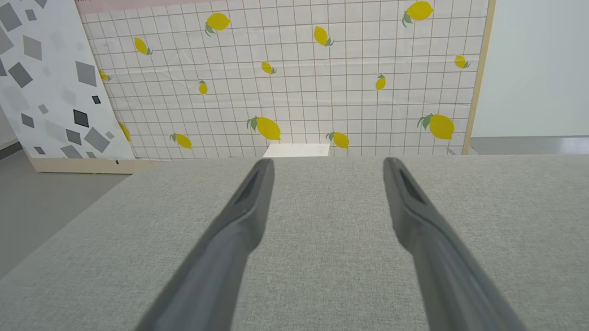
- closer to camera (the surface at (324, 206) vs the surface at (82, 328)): the surface at (82, 328)
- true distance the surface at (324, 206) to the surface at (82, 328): 24.5 cm
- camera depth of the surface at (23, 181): 135.4 cm
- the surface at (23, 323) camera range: 24.9 cm
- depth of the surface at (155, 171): 49.4 cm
